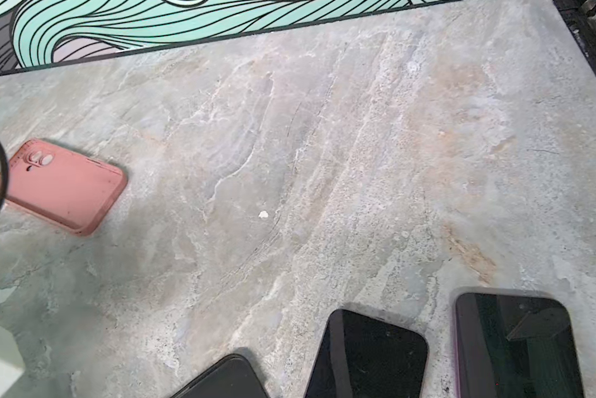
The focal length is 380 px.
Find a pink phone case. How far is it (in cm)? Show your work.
Location: (62, 186)
Edges: (48, 221), (75, 152)
Size in the image = sqrt((75 - 48)^2 + (221 - 152)^2) = 74 px
Actual size ≈ 8.0 cm
Depth = focal length * actual size / size in the image = 380 * 8.0 / 74 = 41.1 cm
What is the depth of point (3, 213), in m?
0.396
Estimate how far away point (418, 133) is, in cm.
35.6
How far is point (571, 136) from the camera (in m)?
0.326
